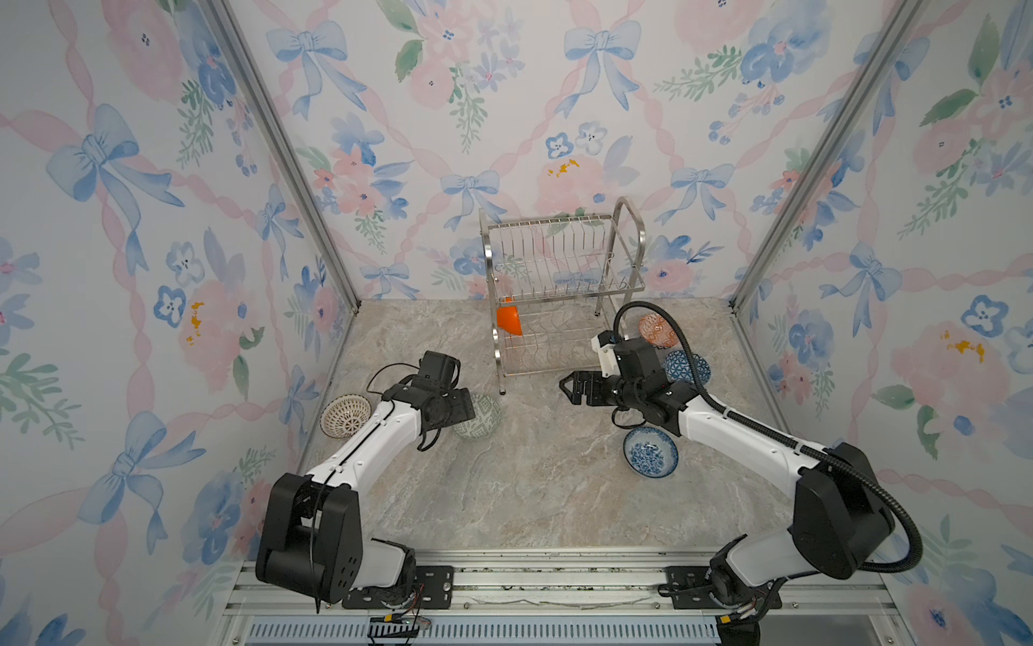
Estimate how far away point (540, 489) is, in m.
0.88
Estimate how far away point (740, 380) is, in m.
1.05
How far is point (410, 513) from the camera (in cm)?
84.7
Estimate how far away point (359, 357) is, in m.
1.10
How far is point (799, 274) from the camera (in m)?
1.02
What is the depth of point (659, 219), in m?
1.05
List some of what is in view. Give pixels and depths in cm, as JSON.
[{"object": "blue floral ceramic bowl", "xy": [649, 451], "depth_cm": 91.5}]
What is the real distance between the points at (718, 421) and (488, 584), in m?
0.54
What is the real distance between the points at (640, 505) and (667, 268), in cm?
67.0
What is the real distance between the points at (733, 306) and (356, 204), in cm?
112.0
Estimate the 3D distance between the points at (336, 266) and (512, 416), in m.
0.65
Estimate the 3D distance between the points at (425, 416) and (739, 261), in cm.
99.0
